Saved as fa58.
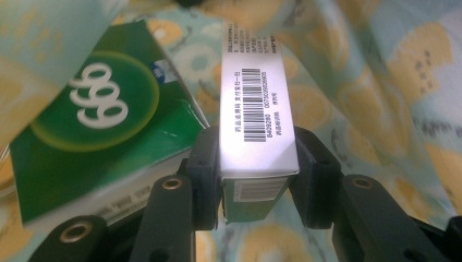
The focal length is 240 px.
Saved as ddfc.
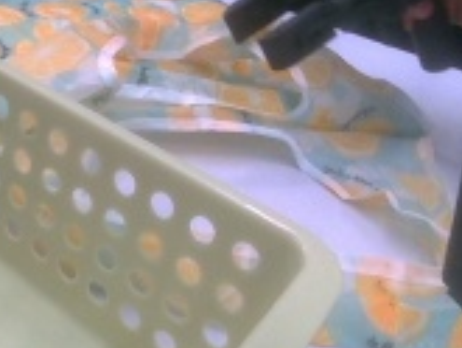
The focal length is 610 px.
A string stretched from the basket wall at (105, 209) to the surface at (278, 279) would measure 6.3 cm.
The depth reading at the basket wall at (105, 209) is 20.1 cm.
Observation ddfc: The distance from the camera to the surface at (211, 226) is 18.4 cm.
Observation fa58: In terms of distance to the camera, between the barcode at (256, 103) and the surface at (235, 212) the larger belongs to the surface at (235, 212).
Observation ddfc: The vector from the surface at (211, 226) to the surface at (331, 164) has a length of 20.0 cm.
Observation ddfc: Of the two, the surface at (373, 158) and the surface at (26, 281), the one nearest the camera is the surface at (26, 281).
